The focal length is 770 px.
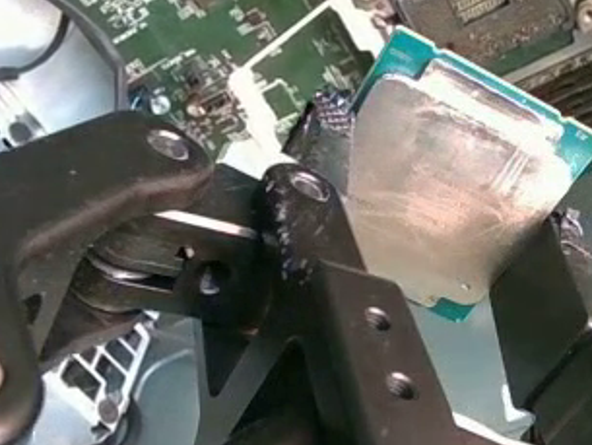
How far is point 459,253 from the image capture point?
0.485 feet

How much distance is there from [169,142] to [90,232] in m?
0.021

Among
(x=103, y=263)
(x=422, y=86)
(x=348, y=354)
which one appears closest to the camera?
(x=348, y=354)

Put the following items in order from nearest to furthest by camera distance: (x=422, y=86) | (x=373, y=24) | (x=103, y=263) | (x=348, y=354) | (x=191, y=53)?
(x=348, y=354) < (x=103, y=263) < (x=422, y=86) < (x=373, y=24) < (x=191, y=53)

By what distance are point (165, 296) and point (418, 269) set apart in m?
0.058

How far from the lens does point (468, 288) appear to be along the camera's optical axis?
0.152 meters

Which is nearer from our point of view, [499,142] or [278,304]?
[278,304]

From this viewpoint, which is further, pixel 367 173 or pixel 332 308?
pixel 367 173

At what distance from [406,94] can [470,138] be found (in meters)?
0.014

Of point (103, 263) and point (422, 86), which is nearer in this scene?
point (103, 263)

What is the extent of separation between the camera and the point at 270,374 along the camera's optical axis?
0.094 meters

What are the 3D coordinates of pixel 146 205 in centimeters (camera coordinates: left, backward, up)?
(1.8, -9.9, 0.2)

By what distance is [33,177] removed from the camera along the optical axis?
0.293 feet

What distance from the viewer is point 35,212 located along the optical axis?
85 mm

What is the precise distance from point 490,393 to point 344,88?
0.134m

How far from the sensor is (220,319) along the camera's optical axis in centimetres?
11.5

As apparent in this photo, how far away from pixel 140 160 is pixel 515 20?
8.82 inches

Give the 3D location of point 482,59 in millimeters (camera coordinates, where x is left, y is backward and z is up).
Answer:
(-73, -297, 64)

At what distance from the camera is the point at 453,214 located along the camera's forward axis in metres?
0.144

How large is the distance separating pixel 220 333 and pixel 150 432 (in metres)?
0.264

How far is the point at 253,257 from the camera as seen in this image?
0.364ft

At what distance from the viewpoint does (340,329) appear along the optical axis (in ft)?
0.267

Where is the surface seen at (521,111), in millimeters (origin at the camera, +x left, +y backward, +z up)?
(-40, -135, 20)
